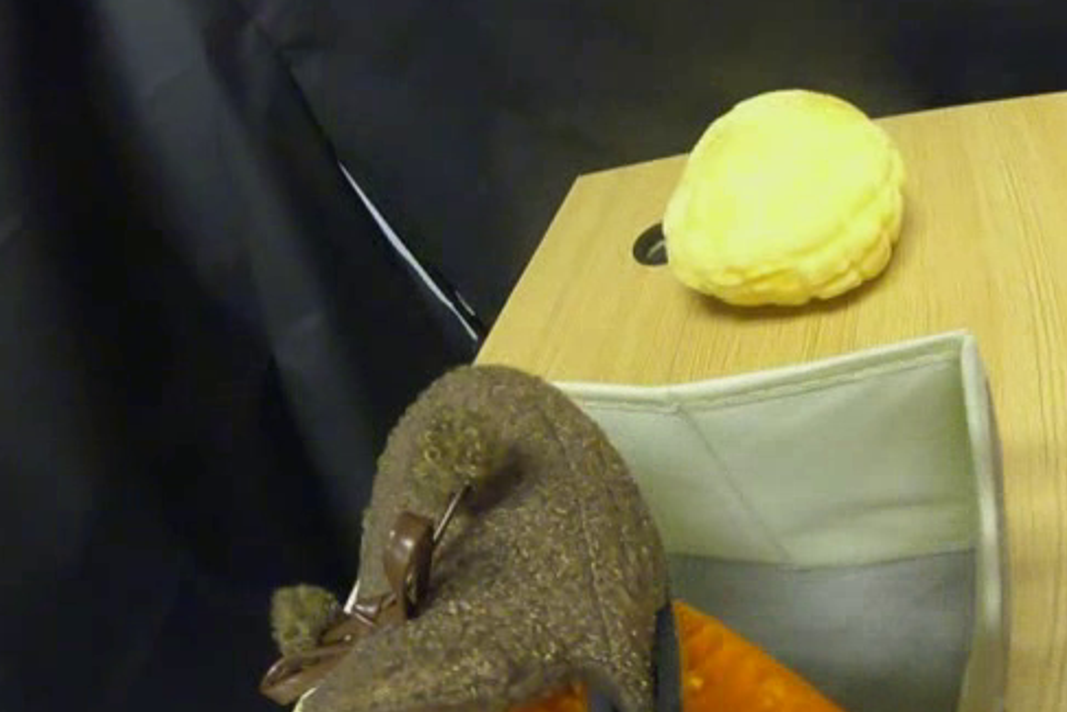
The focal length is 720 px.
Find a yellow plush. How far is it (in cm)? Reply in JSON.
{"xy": [787, 187], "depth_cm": 41.0}
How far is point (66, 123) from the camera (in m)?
0.54
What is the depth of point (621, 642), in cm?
11.2
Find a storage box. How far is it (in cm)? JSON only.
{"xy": [818, 465], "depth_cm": 23.3}
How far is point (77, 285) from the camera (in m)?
0.54
